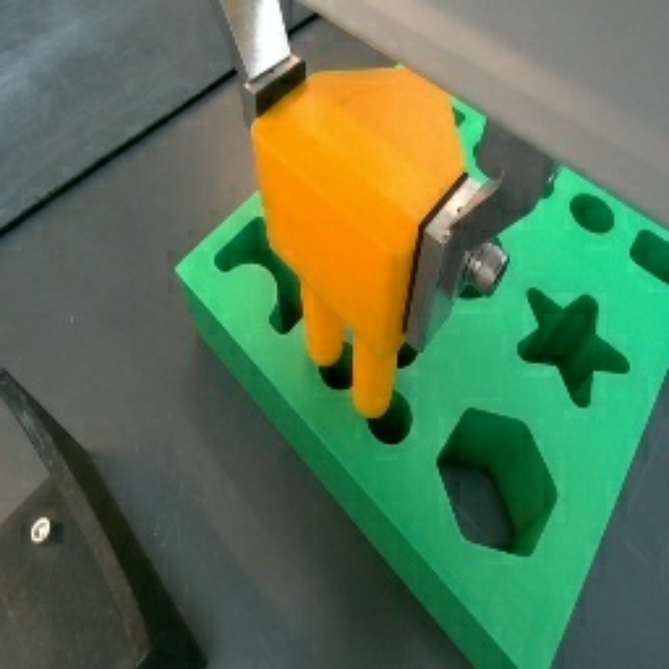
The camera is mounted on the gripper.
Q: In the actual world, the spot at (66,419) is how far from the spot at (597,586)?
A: 308 mm
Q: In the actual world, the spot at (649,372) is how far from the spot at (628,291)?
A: 39 mm
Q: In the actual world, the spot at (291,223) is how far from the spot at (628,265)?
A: 210 mm
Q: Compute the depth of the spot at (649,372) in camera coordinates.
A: 204 mm
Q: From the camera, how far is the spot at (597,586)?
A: 209 mm
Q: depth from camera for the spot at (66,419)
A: 248 mm
